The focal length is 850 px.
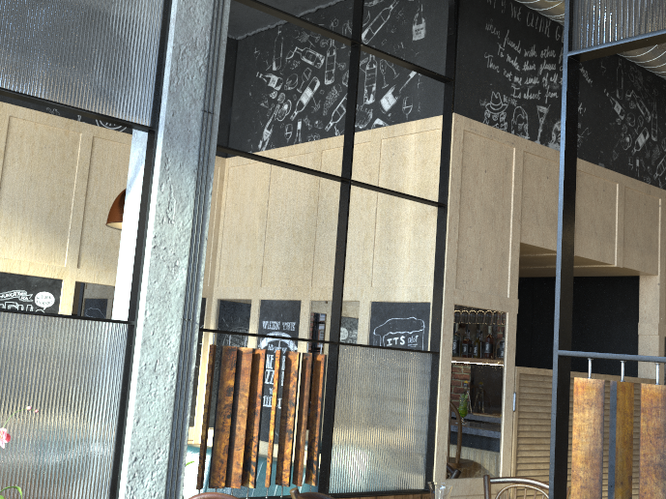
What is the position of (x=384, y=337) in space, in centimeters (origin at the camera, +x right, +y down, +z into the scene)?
(24, 42, 413)

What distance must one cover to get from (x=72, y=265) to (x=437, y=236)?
197 centimetres

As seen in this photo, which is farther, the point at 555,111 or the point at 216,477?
the point at 555,111

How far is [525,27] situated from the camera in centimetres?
446

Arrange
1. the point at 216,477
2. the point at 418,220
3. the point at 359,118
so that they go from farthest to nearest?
the point at 359,118, the point at 418,220, the point at 216,477

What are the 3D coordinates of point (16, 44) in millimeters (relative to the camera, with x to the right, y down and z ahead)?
(-991, -641, 2570)

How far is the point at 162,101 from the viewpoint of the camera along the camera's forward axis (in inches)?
114

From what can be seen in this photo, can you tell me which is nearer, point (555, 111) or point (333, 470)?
point (333, 470)

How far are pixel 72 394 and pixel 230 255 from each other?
97.7 inches

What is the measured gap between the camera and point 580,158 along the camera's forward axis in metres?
4.76

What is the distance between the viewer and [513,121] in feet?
14.3

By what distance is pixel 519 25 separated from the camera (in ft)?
14.5

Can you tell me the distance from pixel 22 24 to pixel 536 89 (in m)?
2.79

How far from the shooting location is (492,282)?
13.6 ft

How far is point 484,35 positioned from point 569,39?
91.4 inches

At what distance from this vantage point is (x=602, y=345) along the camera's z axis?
6566 millimetres

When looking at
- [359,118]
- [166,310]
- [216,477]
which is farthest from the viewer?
[359,118]

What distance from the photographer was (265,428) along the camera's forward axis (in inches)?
183

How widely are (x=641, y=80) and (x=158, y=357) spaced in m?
3.70

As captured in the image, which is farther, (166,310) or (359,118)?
(359,118)

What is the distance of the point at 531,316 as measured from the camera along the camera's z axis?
23.0 feet

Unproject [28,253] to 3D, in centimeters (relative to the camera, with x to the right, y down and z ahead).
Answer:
(-160, 3, 436)

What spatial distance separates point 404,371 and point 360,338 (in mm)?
515
